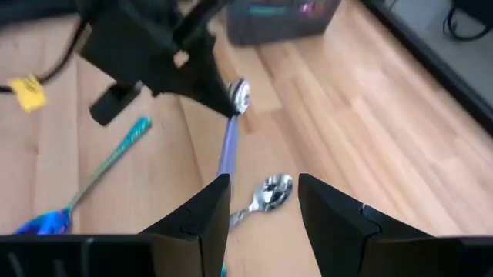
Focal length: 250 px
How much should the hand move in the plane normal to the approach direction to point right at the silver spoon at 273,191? Right by 2.0 cm; down by 9.4 cm.
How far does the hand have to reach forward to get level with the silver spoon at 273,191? Approximately 14.1 cm.
